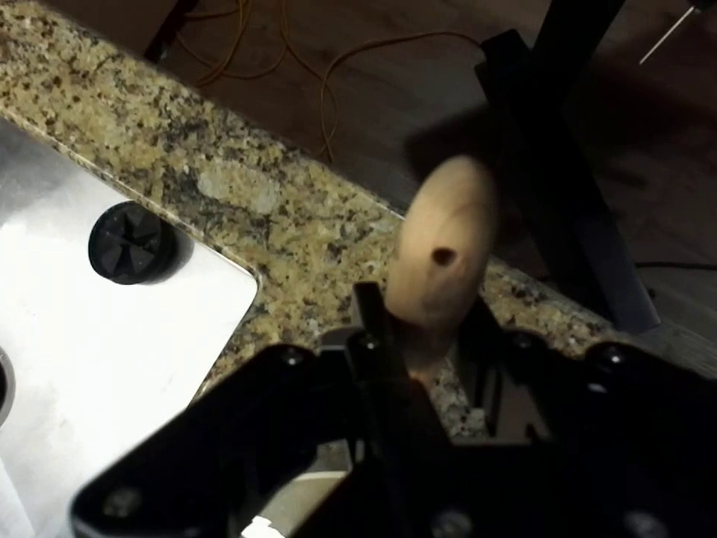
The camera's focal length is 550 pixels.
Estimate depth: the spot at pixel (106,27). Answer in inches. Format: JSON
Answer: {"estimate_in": 43.4}
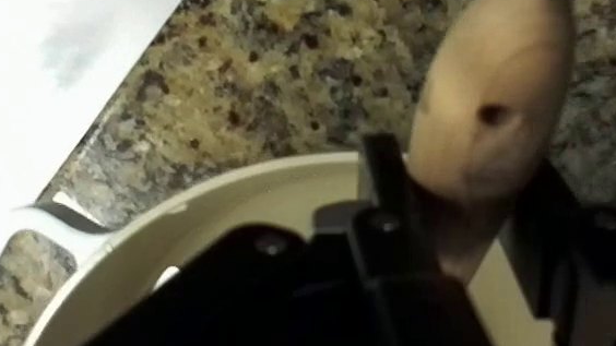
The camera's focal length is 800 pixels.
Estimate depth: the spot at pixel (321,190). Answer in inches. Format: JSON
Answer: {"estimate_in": 10.2}
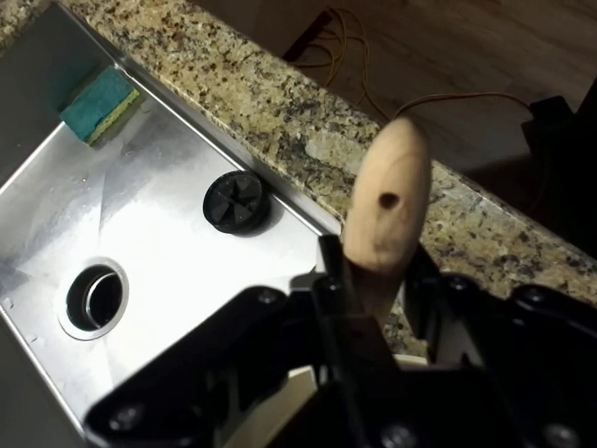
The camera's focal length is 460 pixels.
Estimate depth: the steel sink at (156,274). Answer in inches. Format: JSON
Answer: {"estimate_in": 23.8}
